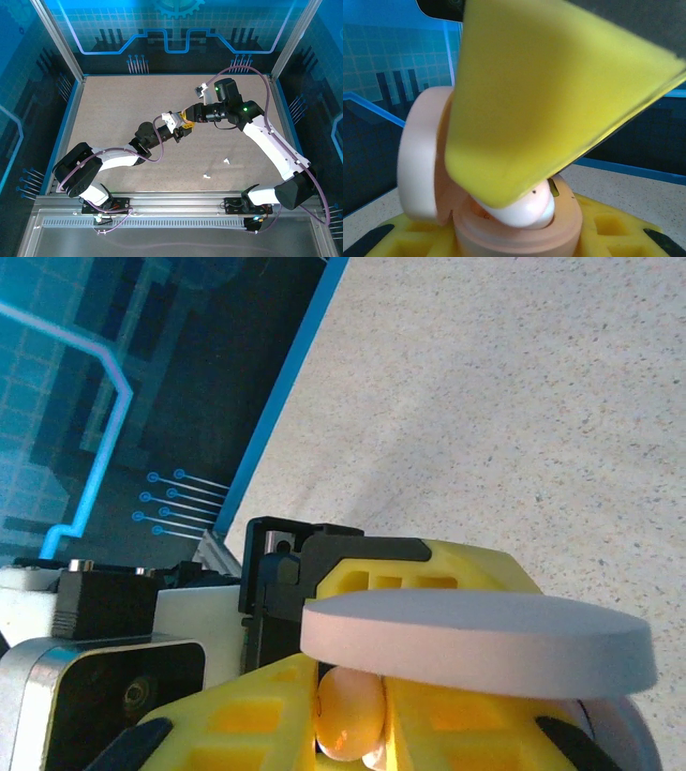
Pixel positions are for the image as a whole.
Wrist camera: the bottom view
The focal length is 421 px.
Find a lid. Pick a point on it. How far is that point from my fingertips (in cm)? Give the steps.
Where the fingertips would meet: pixel (350, 673), depth ~ 9.3 cm
Lid: pixel (472, 637), depth ~ 5.5 cm
Ahead = object depth - fingertip depth = 5.5 - 9.3 = -3.8 cm
Right of the fingertips ~ 1.5 cm
Down from the fingertips ~ -1.9 cm
Distance = sqrt(ahead**2 + right**2 + down**2) = sqrt((-3.8)**2 + 1.5**2 + (-1.9)**2) = 4.5 cm
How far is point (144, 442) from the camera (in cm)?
66.8
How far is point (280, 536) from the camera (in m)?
0.150
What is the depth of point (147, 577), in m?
0.113
